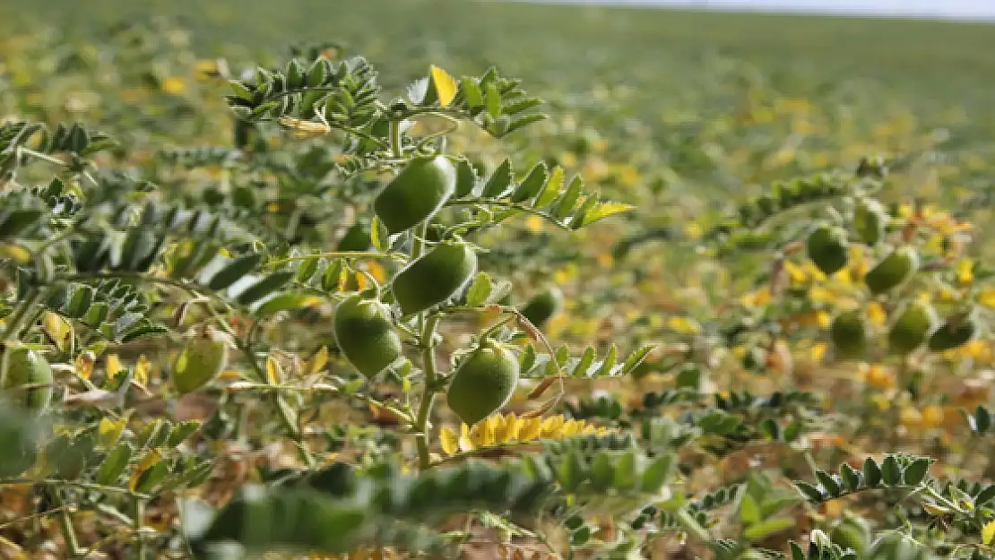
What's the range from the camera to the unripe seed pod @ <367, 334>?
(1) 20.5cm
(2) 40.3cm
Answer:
(2)
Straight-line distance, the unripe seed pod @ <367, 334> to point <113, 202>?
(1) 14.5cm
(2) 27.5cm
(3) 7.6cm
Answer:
(3)
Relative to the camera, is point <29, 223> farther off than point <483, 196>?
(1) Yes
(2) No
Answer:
(2)
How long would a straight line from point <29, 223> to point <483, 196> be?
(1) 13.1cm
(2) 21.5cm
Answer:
(1)
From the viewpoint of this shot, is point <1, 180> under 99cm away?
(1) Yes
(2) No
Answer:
(1)
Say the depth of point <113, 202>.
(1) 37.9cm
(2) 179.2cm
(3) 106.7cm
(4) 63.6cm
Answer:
(1)
